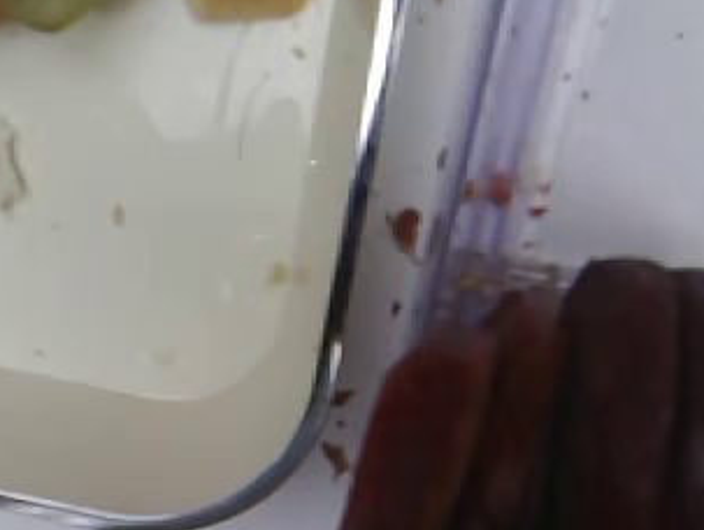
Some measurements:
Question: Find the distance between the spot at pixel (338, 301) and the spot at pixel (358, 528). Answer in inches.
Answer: 1.5 in

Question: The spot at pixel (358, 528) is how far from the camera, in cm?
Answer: 11.8 cm

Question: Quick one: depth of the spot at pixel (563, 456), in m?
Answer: 0.120 m

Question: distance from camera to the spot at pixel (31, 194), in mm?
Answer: 173 mm

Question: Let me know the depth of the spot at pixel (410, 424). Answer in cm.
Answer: 11.7 cm

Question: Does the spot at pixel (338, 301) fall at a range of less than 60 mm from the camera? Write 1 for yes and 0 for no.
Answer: 0

